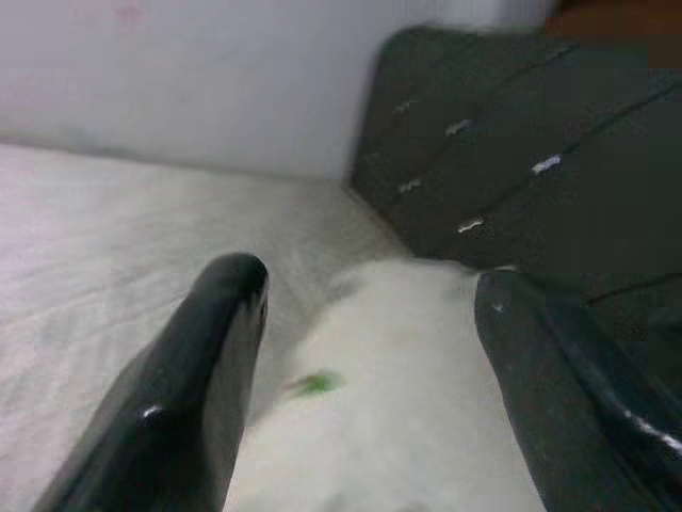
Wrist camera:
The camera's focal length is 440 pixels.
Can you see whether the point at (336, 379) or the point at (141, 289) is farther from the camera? The point at (141, 289).
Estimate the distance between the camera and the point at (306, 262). 38.9 in.
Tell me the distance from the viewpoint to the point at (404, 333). 21.2 in.
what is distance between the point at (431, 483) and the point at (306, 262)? 25.9 in.
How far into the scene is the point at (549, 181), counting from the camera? 29.7 in.
